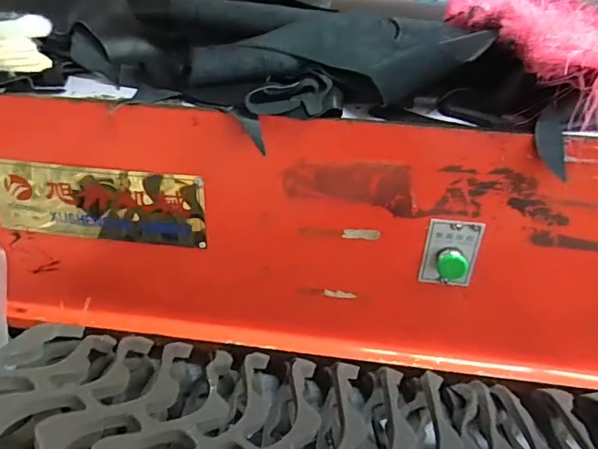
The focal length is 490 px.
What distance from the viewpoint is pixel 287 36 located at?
54.7 cm

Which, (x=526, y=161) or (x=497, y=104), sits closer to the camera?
(x=526, y=161)

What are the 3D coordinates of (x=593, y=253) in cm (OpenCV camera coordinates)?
(32.9, 3.2, 55.7)

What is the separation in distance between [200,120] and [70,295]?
326 millimetres

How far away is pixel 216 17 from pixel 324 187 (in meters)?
0.245

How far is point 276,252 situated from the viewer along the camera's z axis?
23.87 inches

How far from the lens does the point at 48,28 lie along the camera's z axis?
0.564 metres

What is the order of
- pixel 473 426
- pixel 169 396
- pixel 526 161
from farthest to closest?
pixel 473 426
pixel 169 396
pixel 526 161

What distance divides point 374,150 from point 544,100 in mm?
168

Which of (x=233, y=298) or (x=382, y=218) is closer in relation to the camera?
(x=382, y=218)

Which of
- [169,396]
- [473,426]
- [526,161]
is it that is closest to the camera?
[526,161]

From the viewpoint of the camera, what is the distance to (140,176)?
0.577 meters

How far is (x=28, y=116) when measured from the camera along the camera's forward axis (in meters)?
0.553

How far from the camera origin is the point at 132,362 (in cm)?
64.3

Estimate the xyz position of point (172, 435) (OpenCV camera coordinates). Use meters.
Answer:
(-0.127, 0.211, 0.496)

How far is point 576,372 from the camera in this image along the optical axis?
0.704m

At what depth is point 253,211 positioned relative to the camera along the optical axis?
1.904ft

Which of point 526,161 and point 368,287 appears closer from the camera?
point 526,161

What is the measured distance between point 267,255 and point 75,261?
0.271 metres

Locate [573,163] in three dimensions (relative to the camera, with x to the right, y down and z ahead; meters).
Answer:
(0.261, -0.059, 0.470)

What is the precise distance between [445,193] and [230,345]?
0.355 m

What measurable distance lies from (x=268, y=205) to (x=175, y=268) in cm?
16.7

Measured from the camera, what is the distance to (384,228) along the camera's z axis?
573 mm
